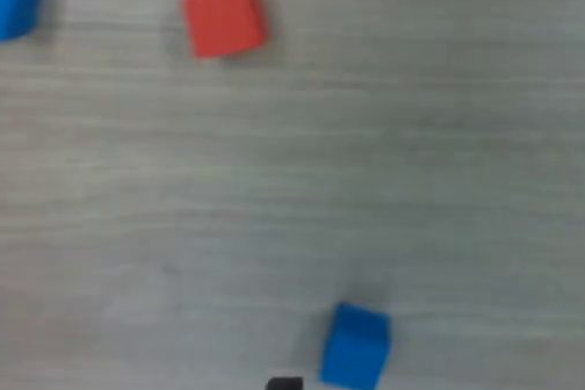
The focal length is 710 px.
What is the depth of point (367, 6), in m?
0.29
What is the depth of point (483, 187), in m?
0.31
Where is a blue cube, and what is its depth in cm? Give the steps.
Position in the image: (359, 340)
Edge pixels: (346, 387), (368, 310)
Size in the image = sqrt((368 - 346)**2 + (387 - 310)**2) = 80 px
Actual size ~ 3.5 cm
Distance from the camera = focal length * actual size / size in the image = 710 * 3.5 / 80 = 31.1 cm
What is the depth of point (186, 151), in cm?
31.1
